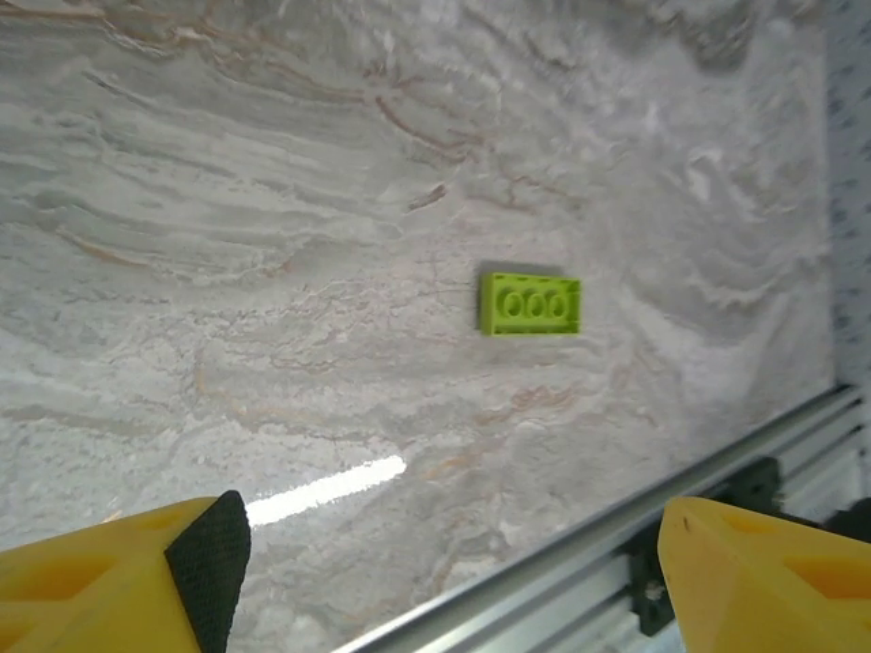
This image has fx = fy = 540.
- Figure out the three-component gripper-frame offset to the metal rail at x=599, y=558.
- Right 96 mm, down 206 mm, forward 173 mm.
